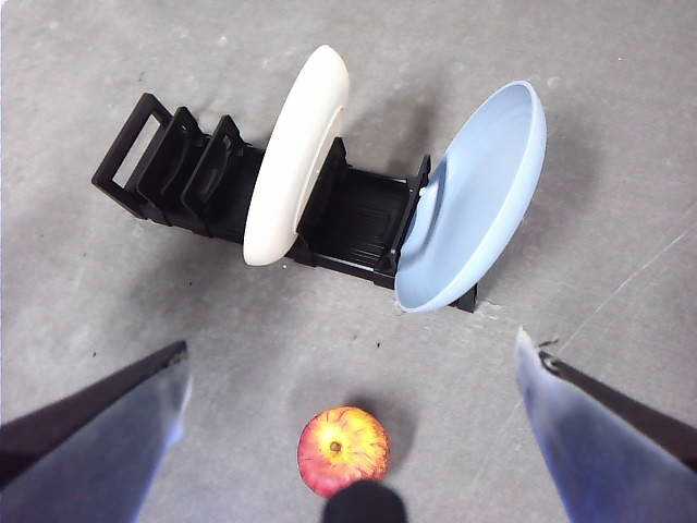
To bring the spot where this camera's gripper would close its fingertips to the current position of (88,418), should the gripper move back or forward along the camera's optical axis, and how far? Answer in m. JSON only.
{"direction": "back", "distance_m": 0.053}

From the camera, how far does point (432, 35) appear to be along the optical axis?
0.59 m

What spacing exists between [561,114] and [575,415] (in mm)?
490

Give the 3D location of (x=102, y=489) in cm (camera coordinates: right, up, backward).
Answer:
(-2.7, -2.4, -5.2)

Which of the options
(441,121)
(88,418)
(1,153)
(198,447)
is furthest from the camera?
(1,153)

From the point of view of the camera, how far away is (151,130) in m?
0.60

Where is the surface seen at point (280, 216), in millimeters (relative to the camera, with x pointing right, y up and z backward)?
(-55, 31, -353)

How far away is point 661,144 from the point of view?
18.98 inches

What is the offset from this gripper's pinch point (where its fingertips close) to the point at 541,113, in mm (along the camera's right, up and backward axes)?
(116, 117, -175)

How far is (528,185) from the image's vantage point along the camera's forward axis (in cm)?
29.1

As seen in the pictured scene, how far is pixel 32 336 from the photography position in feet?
1.76

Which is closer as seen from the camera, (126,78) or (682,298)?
(682,298)

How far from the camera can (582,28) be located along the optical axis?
55.2cm

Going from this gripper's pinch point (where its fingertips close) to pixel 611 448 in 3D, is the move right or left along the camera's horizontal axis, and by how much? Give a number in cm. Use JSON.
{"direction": "right", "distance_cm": 4.4}

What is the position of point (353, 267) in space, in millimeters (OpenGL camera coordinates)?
(-4, -7, -473)

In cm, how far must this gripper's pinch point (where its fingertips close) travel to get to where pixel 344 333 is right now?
34.1

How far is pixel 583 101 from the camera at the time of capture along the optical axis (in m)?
0.52

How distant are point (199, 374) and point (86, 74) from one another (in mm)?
472

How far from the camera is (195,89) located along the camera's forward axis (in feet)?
2.08

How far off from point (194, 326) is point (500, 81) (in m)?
0.42

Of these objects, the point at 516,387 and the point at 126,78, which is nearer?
the point at 516,387

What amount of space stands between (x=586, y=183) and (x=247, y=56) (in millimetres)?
440

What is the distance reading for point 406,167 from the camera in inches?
20.93

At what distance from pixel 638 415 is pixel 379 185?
1.481 ft

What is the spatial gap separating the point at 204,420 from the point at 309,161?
27.7 cm

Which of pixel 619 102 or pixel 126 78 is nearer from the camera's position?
pixel 619 102

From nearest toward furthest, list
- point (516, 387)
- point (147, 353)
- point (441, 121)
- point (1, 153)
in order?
point (516, 387)
point (147, 353)
point (441, 121)
point (1, 153)
